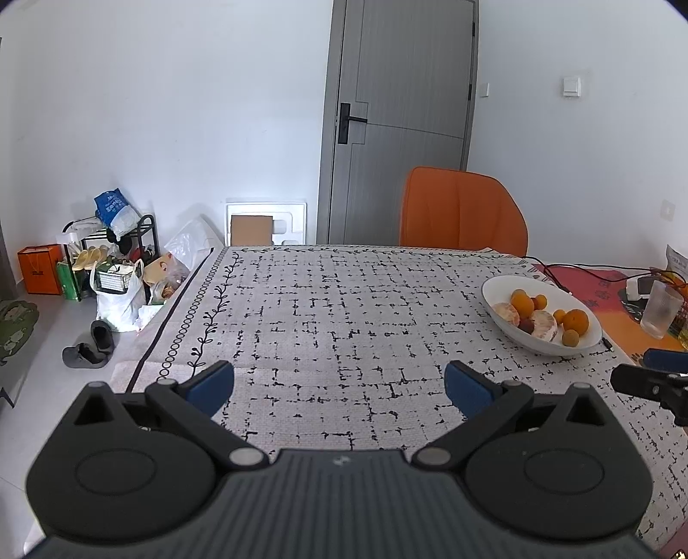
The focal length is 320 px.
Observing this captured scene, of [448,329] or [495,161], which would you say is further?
[495,161]

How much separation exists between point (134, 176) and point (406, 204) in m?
1.674

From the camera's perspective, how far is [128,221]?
153.4 cm

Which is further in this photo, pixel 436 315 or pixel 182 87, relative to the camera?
pixel 182 87

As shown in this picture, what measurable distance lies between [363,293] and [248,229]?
1453 millimetres

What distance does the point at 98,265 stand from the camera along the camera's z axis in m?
1.419

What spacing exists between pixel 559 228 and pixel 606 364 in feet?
3.168

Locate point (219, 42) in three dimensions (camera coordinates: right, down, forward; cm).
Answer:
(-67.5, -135.8, 129.0)

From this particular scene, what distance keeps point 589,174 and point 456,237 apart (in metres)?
0.628

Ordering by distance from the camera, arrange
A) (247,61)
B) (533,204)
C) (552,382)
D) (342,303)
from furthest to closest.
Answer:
1. (247,61)
2. (533,204)
3. (342,303)
4. (552,382)

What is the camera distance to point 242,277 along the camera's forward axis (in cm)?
50.1

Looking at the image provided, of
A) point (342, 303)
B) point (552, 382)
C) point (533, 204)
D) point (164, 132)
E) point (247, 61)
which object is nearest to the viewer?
point (552, 382)

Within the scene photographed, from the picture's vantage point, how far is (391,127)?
5.432ft

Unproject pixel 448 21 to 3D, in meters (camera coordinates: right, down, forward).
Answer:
(0.652, -1.610, 1.353)

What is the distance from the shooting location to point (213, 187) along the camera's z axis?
5.547 feet

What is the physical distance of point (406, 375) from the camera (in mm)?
330

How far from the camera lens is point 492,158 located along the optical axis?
1.520 metres

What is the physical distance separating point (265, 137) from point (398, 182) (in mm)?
819

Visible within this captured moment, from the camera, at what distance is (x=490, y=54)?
52.16 inches

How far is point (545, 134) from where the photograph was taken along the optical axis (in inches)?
42.45

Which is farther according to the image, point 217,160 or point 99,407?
point 217,160

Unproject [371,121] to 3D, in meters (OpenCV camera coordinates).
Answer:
(0.169, -0.934, 1.627)

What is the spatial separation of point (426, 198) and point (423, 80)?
1178 millimetres
